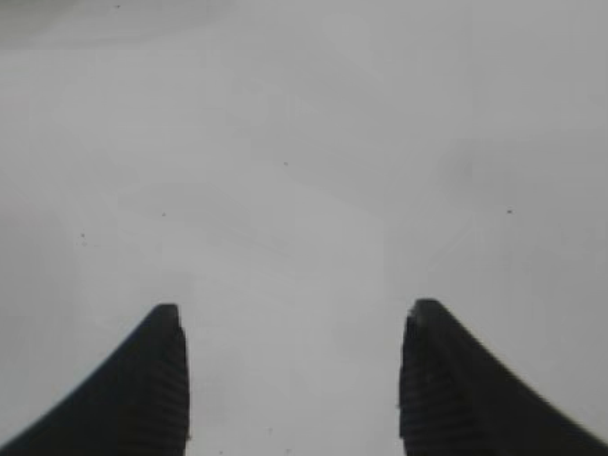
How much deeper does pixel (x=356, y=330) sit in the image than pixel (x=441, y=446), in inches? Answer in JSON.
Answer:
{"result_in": 8.2}
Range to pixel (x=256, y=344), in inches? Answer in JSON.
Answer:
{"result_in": 11.9}
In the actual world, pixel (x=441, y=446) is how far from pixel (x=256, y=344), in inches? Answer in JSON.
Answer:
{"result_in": 8.2}
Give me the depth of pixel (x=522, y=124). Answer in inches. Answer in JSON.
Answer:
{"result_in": 11.7}
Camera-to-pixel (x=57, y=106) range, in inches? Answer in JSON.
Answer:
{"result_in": 10.9}
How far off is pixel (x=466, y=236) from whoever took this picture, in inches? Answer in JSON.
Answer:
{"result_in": 11.9}
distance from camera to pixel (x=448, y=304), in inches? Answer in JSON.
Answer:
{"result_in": 12.1}
